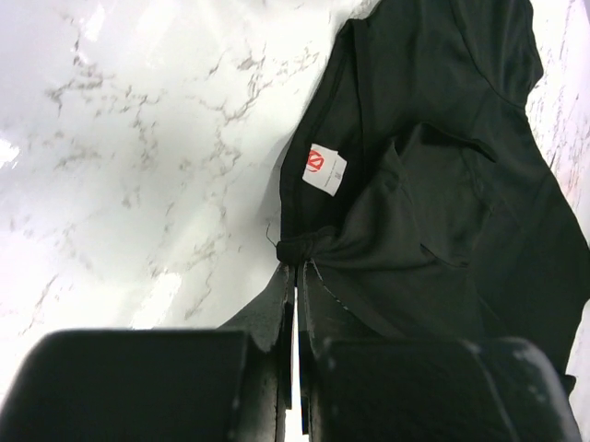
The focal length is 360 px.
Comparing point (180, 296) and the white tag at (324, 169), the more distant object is the white tag at (324, 169).
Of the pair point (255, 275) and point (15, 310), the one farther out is point (255, 275).
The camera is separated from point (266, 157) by 22.1 cm.
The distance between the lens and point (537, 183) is 42.3 cm.
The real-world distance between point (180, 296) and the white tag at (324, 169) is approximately 12.1 cm.
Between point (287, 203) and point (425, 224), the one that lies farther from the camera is point (425, 224).
